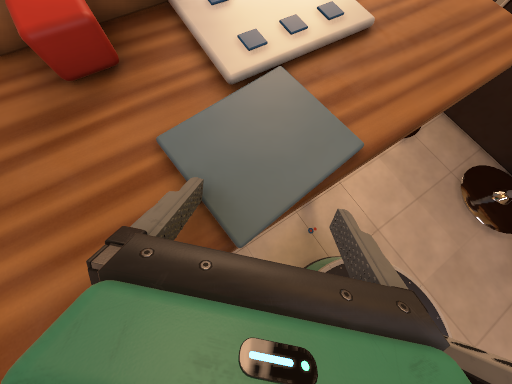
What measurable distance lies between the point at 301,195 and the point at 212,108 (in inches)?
4.82

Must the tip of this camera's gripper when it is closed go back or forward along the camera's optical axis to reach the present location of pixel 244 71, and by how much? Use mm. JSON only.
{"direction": "forward", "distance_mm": 48}

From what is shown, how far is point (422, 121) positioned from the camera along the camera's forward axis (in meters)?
0.224

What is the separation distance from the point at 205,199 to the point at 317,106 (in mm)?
148

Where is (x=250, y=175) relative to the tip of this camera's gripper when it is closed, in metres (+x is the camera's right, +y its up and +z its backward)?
(-0.015, 0.025, -0.013)

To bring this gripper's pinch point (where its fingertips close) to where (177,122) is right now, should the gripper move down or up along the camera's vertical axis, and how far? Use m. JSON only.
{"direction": "up", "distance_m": 0.080}

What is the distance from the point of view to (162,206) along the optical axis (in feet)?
0.377

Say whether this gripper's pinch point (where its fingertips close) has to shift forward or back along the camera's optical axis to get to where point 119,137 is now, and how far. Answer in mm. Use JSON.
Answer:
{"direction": "forward", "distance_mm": 25}

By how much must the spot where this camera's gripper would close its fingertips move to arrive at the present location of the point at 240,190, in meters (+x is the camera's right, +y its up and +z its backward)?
(-0.024, 0.011, -0.008)

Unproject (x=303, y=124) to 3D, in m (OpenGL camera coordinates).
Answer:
(0.048, 0.068, -0.198)

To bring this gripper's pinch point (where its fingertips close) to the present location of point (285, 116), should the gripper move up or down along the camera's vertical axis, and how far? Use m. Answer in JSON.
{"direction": "up", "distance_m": 0.086}

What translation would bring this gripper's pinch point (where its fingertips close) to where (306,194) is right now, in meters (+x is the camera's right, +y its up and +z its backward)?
(0.035, 0.008, -0.015)

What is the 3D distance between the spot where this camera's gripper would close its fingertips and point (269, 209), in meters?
0.007

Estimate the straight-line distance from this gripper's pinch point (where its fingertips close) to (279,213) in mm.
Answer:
13

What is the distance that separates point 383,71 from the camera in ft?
0.790

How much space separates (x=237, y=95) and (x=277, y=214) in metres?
0.130

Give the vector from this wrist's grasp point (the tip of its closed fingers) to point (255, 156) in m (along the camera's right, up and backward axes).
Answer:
(-0.011, 0.043, -0.019)

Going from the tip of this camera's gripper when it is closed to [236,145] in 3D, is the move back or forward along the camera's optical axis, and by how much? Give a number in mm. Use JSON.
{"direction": "forward", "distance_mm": 22}

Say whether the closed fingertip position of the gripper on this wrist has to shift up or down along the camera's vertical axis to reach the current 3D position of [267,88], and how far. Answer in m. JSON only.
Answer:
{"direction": "up", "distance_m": 0.120}

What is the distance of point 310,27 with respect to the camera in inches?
9.44
